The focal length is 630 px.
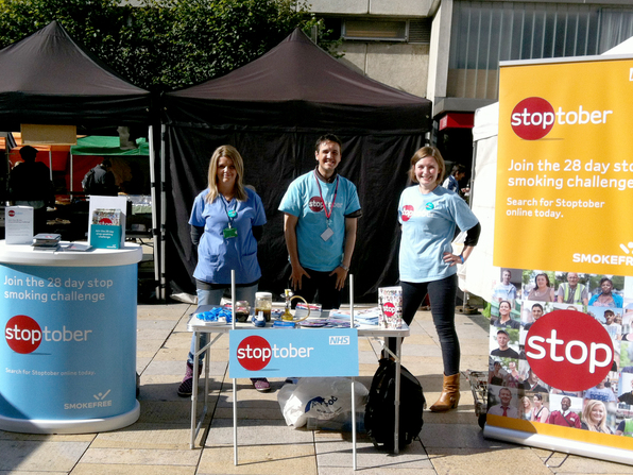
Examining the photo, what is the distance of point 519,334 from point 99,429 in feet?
8.27

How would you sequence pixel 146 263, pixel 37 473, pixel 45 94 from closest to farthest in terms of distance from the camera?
pixel 37 473 < pixel 45 94 < pixel 146 263

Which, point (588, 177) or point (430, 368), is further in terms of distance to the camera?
point (430, 368)

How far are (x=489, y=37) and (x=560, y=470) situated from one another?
37.0ft

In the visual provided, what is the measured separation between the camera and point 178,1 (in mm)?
13767

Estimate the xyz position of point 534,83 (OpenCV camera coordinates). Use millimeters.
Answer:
(1232, -870, 3585)

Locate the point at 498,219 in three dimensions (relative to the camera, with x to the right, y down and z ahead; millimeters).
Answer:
(1080, -107, 3761)

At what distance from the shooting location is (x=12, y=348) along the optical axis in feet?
11.6

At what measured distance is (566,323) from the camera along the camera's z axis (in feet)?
11.7

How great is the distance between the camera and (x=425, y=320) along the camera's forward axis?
7191mm

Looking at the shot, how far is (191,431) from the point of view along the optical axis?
3509 mm

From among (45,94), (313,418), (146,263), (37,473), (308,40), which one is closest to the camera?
(37,473)

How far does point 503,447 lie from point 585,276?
1.10m

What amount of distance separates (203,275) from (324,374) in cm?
129

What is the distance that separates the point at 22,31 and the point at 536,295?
1374 cm

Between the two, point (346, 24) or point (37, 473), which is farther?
point (346, 24)

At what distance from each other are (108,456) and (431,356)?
10.2 ft

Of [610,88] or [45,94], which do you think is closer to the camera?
[610,88]

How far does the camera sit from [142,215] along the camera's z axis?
29.5 ft

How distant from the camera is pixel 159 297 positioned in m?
7.61

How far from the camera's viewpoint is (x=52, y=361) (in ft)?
11.5

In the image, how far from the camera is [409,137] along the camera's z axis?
24.8ft

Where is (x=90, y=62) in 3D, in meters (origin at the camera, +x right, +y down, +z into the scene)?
(-2.74, -2.12, 7.61)
